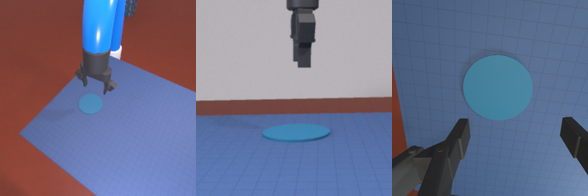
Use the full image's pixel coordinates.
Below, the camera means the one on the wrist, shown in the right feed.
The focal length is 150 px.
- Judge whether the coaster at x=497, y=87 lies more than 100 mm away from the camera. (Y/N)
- Y
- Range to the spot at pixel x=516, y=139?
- 249 mm
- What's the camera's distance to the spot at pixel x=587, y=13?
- 165 mm
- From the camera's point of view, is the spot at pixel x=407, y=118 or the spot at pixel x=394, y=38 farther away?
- the spot at pixel x=407, y=118
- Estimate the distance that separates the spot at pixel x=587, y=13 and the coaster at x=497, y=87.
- 141 mm
